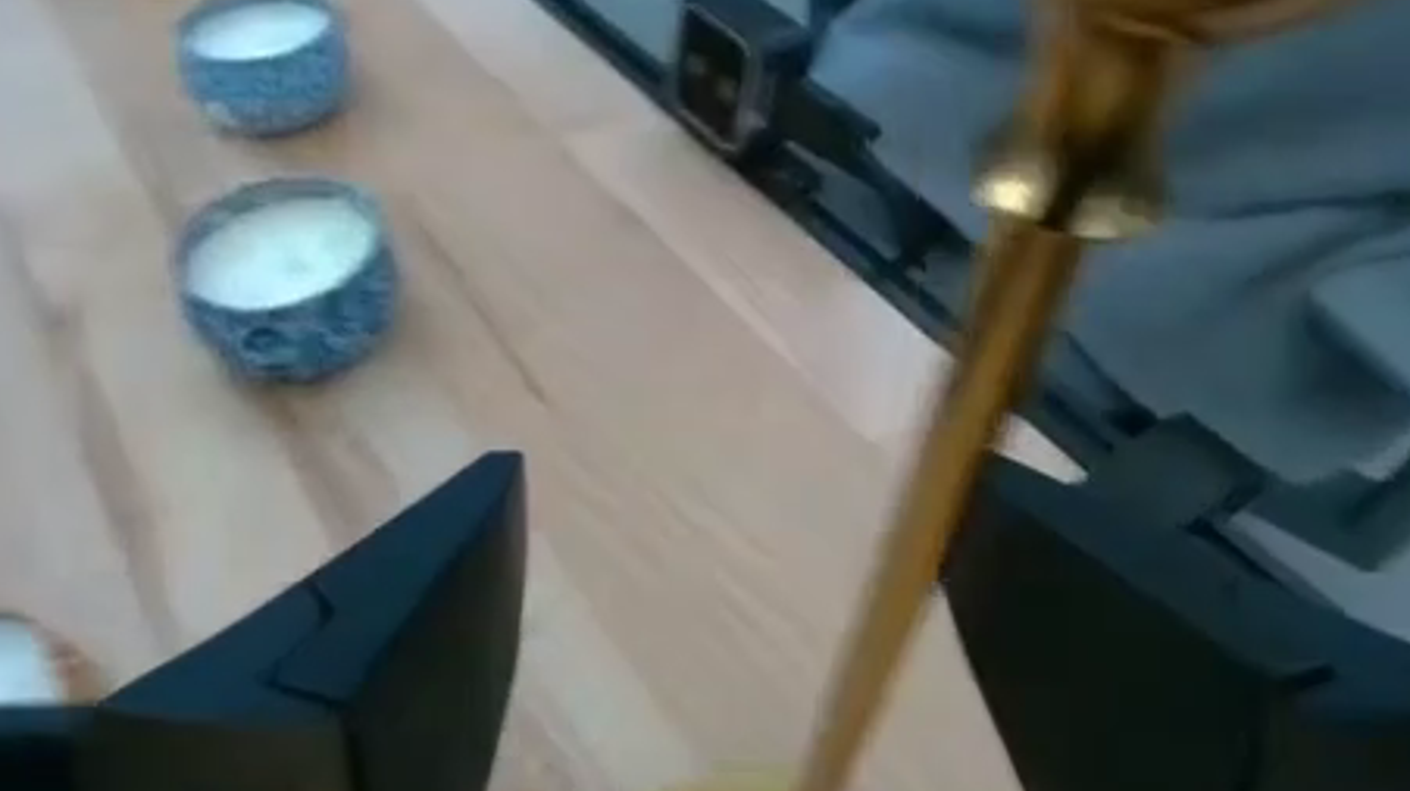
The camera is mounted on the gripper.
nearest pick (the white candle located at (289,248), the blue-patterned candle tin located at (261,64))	the white candle
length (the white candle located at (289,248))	55 millimetres
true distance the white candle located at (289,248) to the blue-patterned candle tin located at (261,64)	98 millimetres
